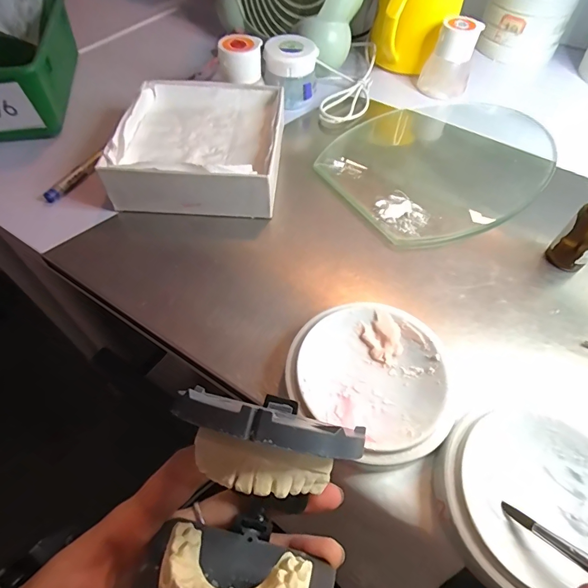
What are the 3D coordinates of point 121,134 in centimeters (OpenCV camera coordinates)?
(-13.2, -12.2, 29.5)

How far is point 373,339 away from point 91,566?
0.166 meters

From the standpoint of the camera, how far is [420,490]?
19.4 centimetres

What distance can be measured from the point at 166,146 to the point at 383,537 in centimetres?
30.7

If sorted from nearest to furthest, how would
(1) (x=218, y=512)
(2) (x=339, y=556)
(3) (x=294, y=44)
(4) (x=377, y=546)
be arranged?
(2) (x=339, y=556) < (1) (x=218, y=512) < (4) (x=377, y=546) < (3) (x=294, y=44)

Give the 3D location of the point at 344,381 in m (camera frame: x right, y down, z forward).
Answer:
(0.028, 0.049, 0.215)

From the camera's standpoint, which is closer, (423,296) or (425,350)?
(425,350)

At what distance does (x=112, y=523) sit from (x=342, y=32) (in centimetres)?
45.4

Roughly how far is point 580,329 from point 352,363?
0.157 m

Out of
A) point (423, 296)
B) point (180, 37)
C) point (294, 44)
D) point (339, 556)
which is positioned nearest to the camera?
point (339, 556)

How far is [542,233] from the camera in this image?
0.298 m

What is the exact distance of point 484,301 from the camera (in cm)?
26.1

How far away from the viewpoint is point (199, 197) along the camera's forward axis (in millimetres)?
288

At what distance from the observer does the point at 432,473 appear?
0.647 feet

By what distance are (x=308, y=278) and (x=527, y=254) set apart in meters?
0.166

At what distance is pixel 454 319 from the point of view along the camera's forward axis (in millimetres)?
251

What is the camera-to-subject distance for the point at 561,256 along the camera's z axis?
27.7 centimetres

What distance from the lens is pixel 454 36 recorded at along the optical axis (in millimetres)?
377

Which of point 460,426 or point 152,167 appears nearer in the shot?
point 460,426

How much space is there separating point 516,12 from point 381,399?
47.9cm

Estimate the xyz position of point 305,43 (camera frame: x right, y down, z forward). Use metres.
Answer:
(0.011, -0.238, 0.367)

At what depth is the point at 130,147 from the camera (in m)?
0.296

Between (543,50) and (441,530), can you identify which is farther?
(543,50)
